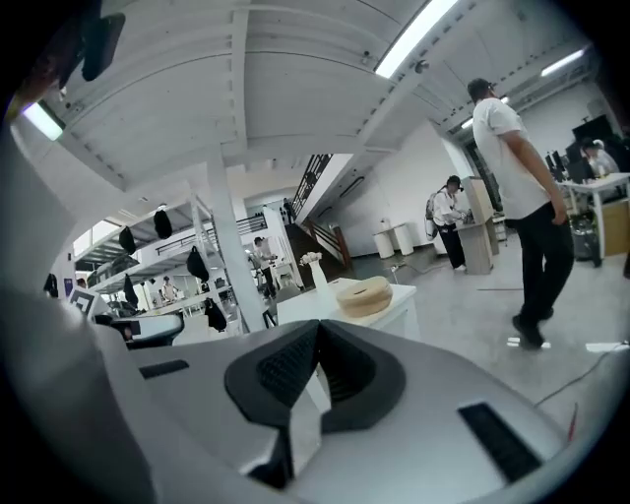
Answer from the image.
Input: the depth at pixel (344, 284)?
Output: around 3.4ft
Input: the depth at the vase located at (317, 275)?
Output: around 3.6ft
Input: the depth at pixel (321, 184)?
Output: around 13.0ft
Input: the depth at pixel (396, 131)?
Output: around 7.4ft
Input: the depth at pixel (399, 282)?
Output: around 7.6ft
Input: the depth at pixel (225, 157)?
Output: around 5.2ft
Input: Pixel (413, 283) is it farther from camera than pixel (253, 130)? (Y/N)
Output: Y
